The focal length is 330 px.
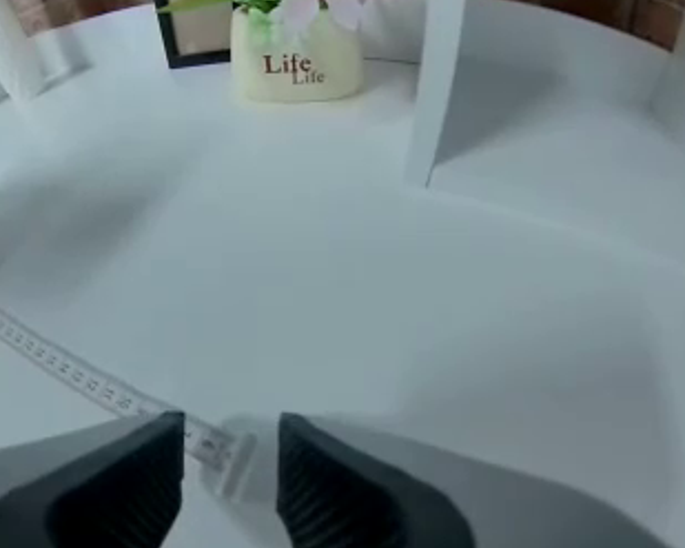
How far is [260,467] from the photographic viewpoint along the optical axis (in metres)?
0.107

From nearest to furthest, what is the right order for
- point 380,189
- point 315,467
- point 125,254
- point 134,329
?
point 315,467, point 134,329, point 125,254, point 380,189

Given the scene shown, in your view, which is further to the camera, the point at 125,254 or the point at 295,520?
the point at 125,254

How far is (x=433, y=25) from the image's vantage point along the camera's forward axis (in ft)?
0.452

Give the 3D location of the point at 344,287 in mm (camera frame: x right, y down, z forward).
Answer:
(1, 6, 157)

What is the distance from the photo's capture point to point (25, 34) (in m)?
0.273

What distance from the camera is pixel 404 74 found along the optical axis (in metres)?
0.318

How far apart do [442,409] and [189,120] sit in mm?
276

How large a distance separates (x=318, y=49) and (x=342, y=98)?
49 mm

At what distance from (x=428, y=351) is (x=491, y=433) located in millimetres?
39

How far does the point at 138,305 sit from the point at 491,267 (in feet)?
0.569

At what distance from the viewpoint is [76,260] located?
15.0cm

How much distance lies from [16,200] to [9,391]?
6.98 inches

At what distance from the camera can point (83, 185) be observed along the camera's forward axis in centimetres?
19.2

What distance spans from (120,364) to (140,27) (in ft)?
1.536

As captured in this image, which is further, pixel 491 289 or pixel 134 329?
pixel 491 289

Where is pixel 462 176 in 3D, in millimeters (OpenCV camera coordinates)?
(72, -56, 199)

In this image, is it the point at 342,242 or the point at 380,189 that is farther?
the point at 380,189

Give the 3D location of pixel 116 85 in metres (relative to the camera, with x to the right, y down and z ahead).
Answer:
(-0.271, -0.244, 0.318)

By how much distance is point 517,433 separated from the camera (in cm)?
12.4

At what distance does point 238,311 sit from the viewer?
144 millimetres

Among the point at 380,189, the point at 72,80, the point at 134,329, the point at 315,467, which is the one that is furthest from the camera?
the point at 72,80

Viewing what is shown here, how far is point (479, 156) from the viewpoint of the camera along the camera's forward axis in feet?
0.682
